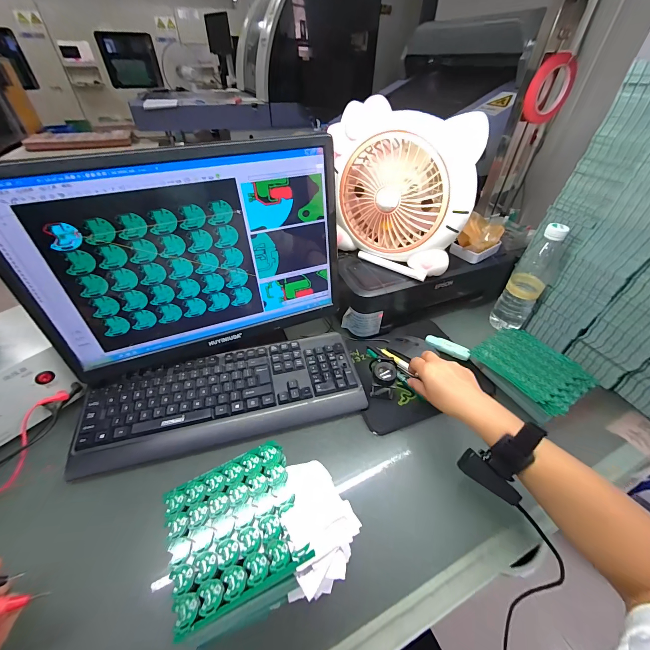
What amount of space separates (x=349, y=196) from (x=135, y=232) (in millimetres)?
391

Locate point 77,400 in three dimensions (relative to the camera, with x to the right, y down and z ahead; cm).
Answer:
(-40.4, 12.3, 47.5)

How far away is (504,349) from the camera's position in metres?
0.534

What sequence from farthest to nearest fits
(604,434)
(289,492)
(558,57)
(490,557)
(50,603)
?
(558,57) > (604,434) > (50,603) > (490,557) > (289,492)

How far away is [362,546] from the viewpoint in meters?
0.377

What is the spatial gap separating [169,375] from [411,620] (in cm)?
45.8

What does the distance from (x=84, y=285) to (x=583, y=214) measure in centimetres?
79.8

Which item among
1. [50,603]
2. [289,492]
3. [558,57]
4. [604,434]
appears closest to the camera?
[289,492]

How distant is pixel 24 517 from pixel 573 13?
125.1cm

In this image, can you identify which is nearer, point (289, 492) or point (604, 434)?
point (289, 492)

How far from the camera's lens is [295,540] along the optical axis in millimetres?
269

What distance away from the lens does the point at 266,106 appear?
2336mm

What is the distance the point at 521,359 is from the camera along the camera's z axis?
1.690ft

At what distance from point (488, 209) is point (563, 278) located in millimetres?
343

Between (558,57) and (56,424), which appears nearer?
(56,424)

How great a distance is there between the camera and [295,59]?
2.131 meters

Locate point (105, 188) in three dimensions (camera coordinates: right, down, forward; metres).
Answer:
(-0.261, -0.162, 0.347)

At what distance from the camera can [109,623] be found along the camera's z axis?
41.1cm

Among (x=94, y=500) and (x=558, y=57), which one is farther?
(x=558, y=57)

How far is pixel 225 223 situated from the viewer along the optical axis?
415 mm

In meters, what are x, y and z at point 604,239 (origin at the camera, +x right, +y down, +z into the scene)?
(0.456, -0.139, 0.475)

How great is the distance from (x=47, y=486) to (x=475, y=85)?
2.703 meters

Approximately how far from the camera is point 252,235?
1.437 ft
